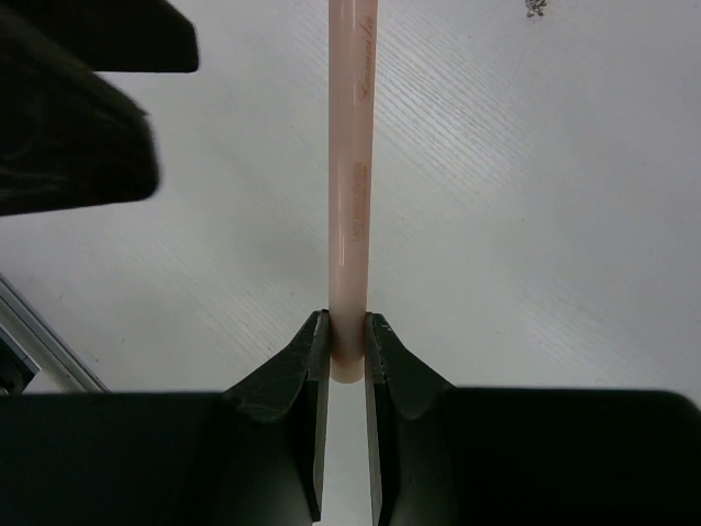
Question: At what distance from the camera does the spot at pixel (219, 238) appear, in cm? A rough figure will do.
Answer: It's roughly 34 centimeters from the lens.

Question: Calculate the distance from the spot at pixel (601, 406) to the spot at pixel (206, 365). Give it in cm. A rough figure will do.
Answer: They're about 34 centimeters apart.

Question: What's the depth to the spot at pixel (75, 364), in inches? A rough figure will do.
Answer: The camera is 14 inches from the spot at pixel (75, 364).

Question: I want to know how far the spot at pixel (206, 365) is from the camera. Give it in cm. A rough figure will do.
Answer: It's about 34 centimeters away.

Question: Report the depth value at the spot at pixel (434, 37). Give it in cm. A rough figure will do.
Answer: Roughly 30 centimeters.

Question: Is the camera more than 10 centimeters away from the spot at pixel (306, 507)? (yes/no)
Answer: No.

